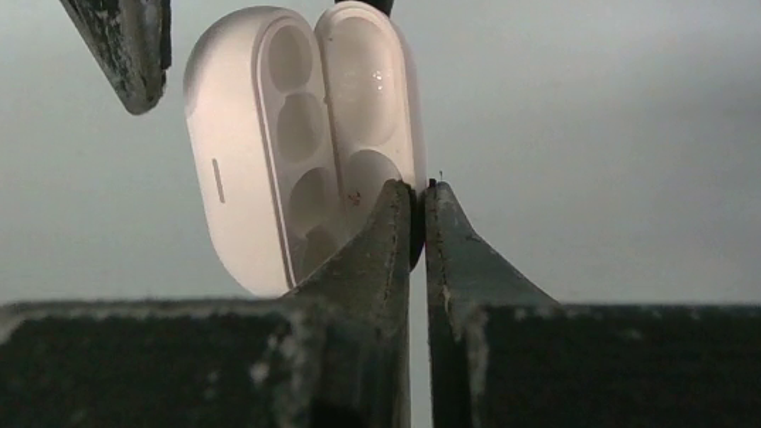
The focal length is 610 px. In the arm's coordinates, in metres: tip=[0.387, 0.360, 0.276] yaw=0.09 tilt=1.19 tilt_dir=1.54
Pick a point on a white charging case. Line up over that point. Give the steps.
White charging case: at (302, 94)
Where the gripper would land: (306, 261)
Error right in the picture ≈ -0.032 m
Error up in the picture ≈ 0.018 m
Picture right, in the arm's axes = (cos(yaw), sin(yaw)) = (cos(0.09), sin(0.09)) = (0.996, 0.090)
Picture up, in the arm's axes = (-sin(yaw), cos(yaw)) = (-0.090, 0.996)
Move = error right × picture right + error up × picture up = -0.032 × (0.996, 0.090) + 0.018 × (-0.090, 0.996) = (-0.033, 0.015) m
New position = tip + move = (0.387, 0.360) + (-0.033, 0.015) = (0.354, 0.375) m
Length of the move = √((-0.033)² + 0.015²) = 0.036 m
Lined up already (within 0.02 m)? 0.036 ≥ 0.02, so no
